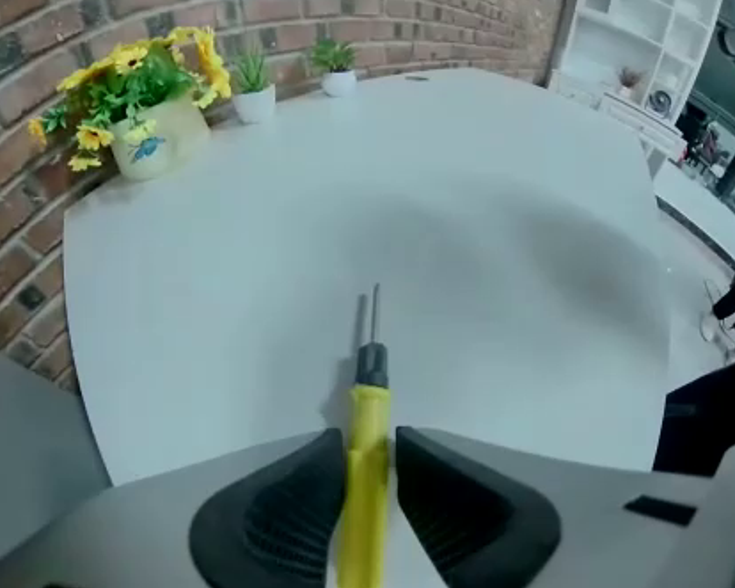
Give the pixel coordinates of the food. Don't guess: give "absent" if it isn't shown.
absent
